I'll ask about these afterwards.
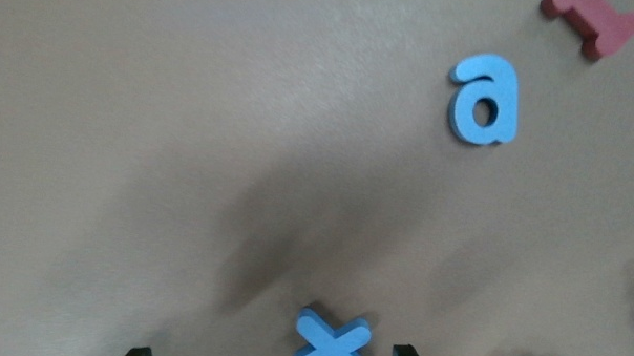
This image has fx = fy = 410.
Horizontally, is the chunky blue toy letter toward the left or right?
Right.
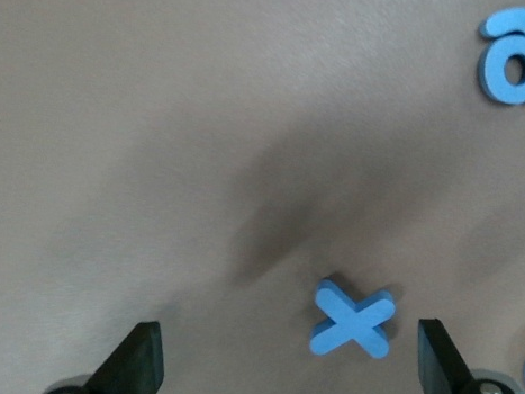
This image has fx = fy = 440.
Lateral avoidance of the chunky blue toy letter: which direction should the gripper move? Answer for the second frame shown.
Left.
